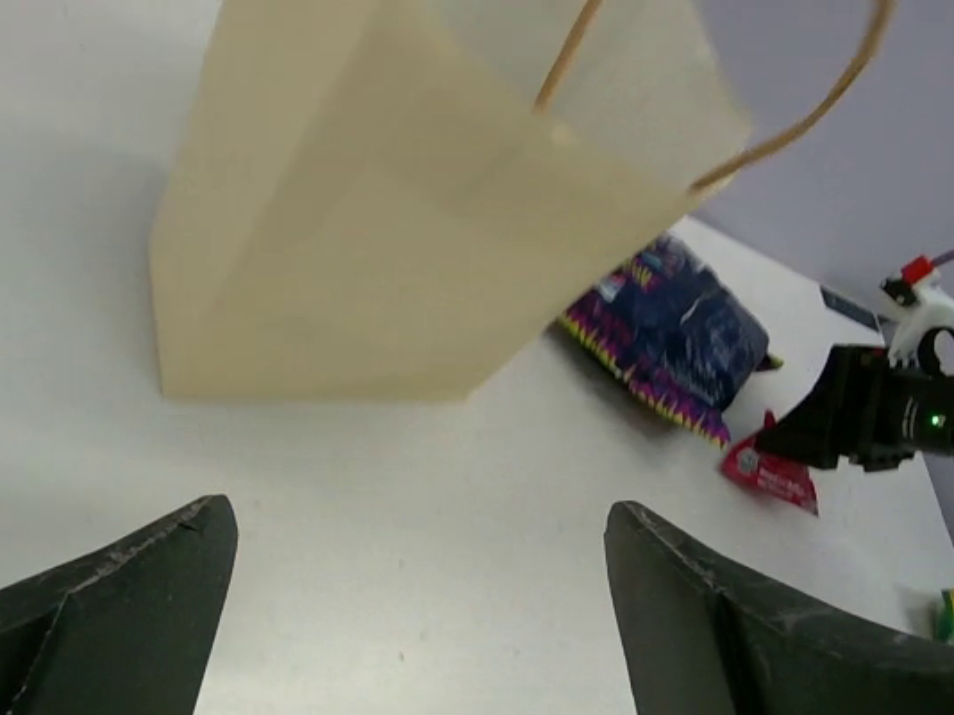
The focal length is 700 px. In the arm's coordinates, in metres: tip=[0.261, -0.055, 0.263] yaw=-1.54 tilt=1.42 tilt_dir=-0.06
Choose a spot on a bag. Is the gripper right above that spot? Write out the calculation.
Bag: pixel (374, 224)
Going straight down, the gripper lands at: (168, 687)
Error right in the picture ≈ 0.017 m
Error up in the picture ≈ 0.163 m
Picture right, in the arm's axes = (cos(yaw), sin(yaw)) = (cos(-1.54), sin(-1.54)) = (0.031, -1.000)
Picture up, in the arm's axes = (-sin(yaw), cos(yaw)) = (1.000, 0.031)
Move = error right × picture right + error up × picture up = 0.017 × (0.031, -1.000) + 0.163 × (1.000, 0.031) = (0.164, -0.012) m
Target = tip + move = (0.261, -0.055) + (0.164, -0.012) = (0.425, -0.067) m
Distance to move = √(0.164² + (-0.012)²) = 0.164 m
Lined up (within 0.02 m)? 0.164 ≥ 0.02, so no
